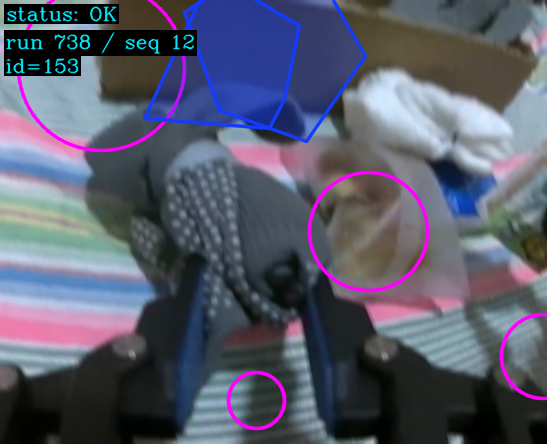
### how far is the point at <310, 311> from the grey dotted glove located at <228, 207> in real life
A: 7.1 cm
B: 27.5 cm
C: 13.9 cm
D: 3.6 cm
D

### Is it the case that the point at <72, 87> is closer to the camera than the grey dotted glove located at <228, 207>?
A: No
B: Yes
A

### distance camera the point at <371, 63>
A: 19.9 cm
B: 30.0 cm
A

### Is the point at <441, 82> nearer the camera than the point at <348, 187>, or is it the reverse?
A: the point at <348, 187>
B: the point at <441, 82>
A

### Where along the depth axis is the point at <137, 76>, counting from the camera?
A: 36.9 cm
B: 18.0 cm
B

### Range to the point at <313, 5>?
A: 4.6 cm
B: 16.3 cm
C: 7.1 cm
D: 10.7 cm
B

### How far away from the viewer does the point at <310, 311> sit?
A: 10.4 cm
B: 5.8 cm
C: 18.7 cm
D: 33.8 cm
A

